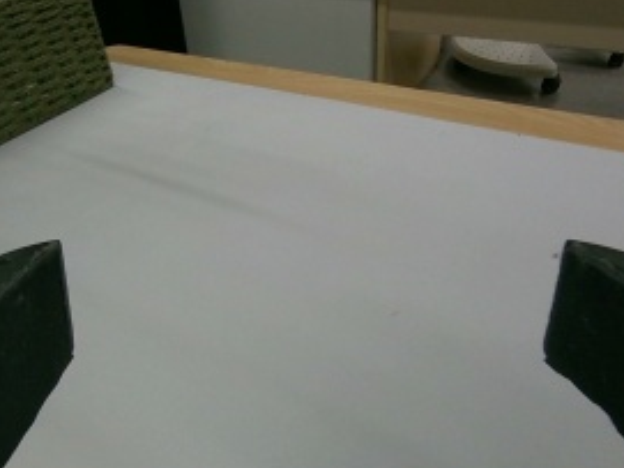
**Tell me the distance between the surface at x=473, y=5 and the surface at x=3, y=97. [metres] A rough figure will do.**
1.27 metres

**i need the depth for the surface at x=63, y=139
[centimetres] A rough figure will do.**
46 centimetres

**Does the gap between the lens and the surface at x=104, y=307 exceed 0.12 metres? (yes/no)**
yes

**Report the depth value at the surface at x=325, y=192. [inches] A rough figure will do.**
14 inches

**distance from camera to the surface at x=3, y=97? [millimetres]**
441 millimetres

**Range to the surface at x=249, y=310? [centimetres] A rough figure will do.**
28 centimetres

